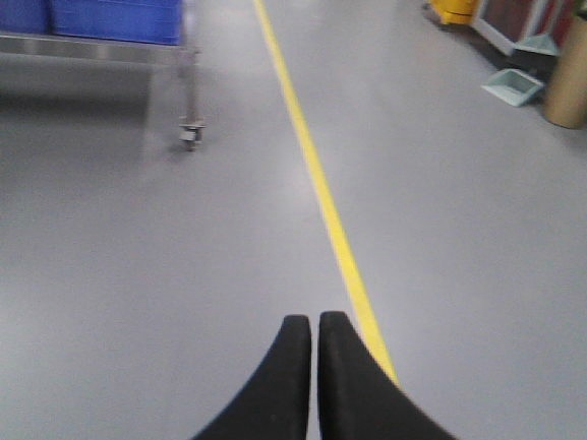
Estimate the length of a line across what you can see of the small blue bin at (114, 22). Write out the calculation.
Actual size ≈ 42.4 cm
Endpoints: (53, 22), (180, 22)
Apparent size = 180 − 53 = 127 px
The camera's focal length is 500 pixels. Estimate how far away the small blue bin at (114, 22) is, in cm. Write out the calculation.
Distance from the camera = focal length × actual size ÷ apparent size = 500 × 42.4 ÷ 127 = 166.9 cm
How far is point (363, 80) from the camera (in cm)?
281.3
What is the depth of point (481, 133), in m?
2.535
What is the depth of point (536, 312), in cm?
160.2
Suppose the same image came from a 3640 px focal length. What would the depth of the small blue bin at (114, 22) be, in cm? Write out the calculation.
Distance from the camera = focal length × actual size ÷ apparent size = 3640 × 42.4 ÷ 127 = 1215.2 cm
